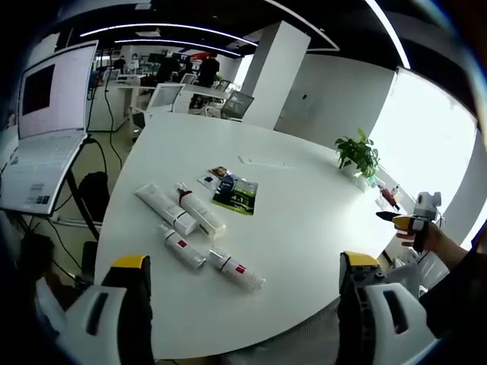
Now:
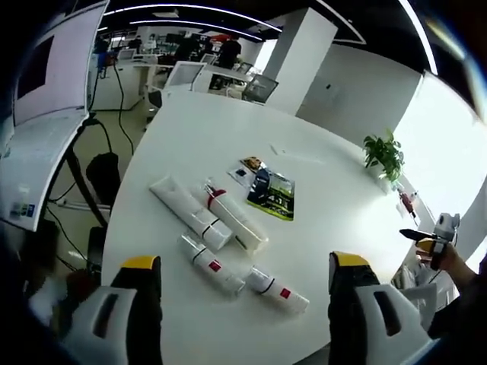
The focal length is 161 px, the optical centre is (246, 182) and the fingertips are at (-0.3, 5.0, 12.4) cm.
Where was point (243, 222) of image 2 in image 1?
[203, 213]
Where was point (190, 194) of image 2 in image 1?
[166, 196]
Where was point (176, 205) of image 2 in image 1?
[155, 204]
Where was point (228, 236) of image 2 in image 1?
[193, 224]
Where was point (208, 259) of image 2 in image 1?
[176, 240]
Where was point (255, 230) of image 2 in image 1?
[212, 218]
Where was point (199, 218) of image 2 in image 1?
[170, 212]
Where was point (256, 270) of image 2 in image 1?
[213, 250]
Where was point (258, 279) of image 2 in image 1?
[216, 256]
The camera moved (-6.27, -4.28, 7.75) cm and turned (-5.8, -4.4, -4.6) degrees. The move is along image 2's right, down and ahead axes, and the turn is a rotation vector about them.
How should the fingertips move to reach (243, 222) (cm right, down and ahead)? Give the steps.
Match in image 1: (203, 213)
Lens distortion: small
Without the rotation = (203, 213) rotated by (5.8, 4.4, 4.6) degrees = (215, 193)
Parallax in y = 193 − 222 = -29 px
Pixels from centre = 193 − 182 = 11 px
Depth = (focal length × move down − pixels from centre × move ahead) / parallax = (161 × (-4.28) − 11 × 7.75) / (-29) = (-689.08 − 85.25) / (-29) = -774.33 / (-29) = 26.7 cm
Right of the camera ≈ -0.5 cm
Down from the camera ≈ 6.8 cm
Offset = (right, down, depth) − fingertips = (-0.5, 6.8, 26.7) − (-0.3, 5.0, 12.4) = (-0.2, 1.8, 14.3) cm
Between the fingers? no
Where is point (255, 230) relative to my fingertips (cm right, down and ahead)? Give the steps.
Match in image 1: (212, 218)
Lens distortion: small
Without the rotation = (212, 218) rotated by (5.8, 4.4, 4.6) degrees = (223, 199)
Parallax in x = 223 − 255 = -32 px
Pixels from centre = 223 − 246 = -23 px
Depth = (focal length × move right − pixels from centre × move ahead) / parallax = (161 × (-6.27) − (-23) × 7.75) / (-32) = (-1009.47 − (-178.25)) / (-32) = -831.22 / (-32) = 26.0 cm
Right of the camera ≈ 1.4 cm
Down from the camera ≈ 8.0 cm
Offset = (right, down, depth) − fingertips = (1.4, 8.0, 26.0) − (-0.3, 5.0, 12.4) = (1.7, 3.0, 13.6) cm
Between the fingers? no
